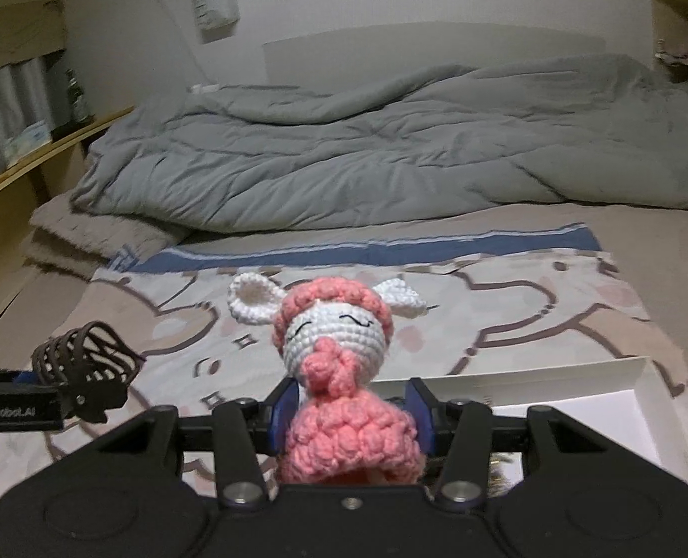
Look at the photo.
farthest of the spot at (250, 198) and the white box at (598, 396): the spot at (250, 198)
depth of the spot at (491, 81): 0.85m
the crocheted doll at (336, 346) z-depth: 0.12m
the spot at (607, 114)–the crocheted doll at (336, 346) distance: 1.03m
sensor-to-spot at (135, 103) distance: 1.18m
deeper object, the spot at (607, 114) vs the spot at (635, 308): the spot at (607, 114)
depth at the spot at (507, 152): 0.68m
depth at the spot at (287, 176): 0.77m
